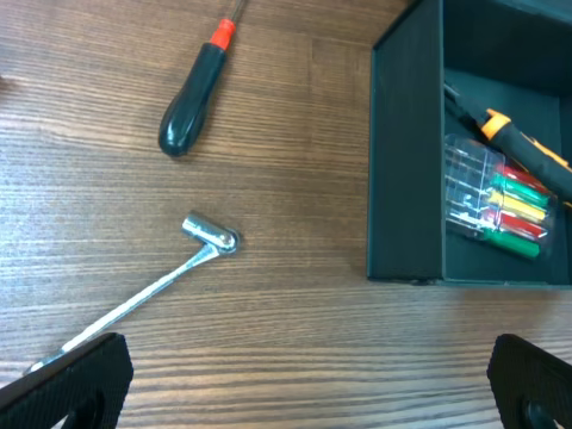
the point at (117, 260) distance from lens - 230 mm
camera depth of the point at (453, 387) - 276 mm
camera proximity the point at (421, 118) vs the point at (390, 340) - The point at (421, 118)
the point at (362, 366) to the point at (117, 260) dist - 171 mm
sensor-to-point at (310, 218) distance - 264 mm
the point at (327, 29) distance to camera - 288 mm
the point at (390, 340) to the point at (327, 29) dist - 233 mm
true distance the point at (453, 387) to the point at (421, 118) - 197 mm
